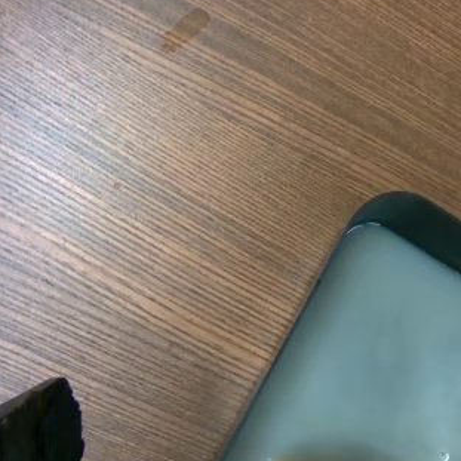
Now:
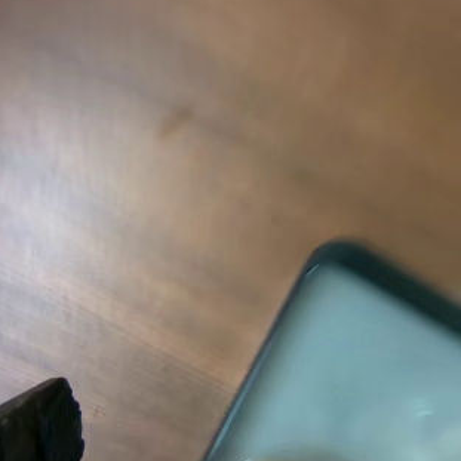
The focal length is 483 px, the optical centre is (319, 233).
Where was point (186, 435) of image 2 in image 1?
[195, 424]
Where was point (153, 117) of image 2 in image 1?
[152, 23]
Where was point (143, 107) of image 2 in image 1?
[138, 9]
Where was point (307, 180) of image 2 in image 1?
[349, 112]
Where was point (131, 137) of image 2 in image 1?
[123, 49]
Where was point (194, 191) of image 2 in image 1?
[206, 124]
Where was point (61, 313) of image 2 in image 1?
[39, 276]
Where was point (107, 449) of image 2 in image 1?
[100, 440]
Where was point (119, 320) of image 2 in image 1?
[112, 286]
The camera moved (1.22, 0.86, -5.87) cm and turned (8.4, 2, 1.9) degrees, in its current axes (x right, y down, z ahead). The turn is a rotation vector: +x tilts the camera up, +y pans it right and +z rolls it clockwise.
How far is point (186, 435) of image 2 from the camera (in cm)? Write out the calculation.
In image 1: (195, 424)
Lens distortion: small
With the camera's turn undone = (195, 424) rotated by (-8.4, -2, -1.9) degrees = (175, 519)
Disparity in y = 519 - 435 = 84 px
Pixels from centre = 519 - 233 = 286 px
Depth = (focal length * move down - pixels from centre * move ahead) / disparity = (483 * 0.86 - 286 * (-5.87)) / 84 = (415.38 - (-1678.82)) / 84 = 2094.2 / 84 = 24.9 cm
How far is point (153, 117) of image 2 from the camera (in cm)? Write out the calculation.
In image 1: (152, 23)
Lens distortion: small
With the camera's turn undone = (152, 23) rotated by (-8.4, -2, -1.9) degrees = (136, 106)
Disparity in x = 136 - 153 = -17 px
Pixels from centre = 136 - 319 = -183 px
Depth = (focal length * move right - pixels from centre * move ahead) / disparity = (483 * 1.22 - (-183) * (-5.87)) / (-17) = (589.26 - 1074.21) / (-17) = -484.95 / (-17) = 28.5 cm
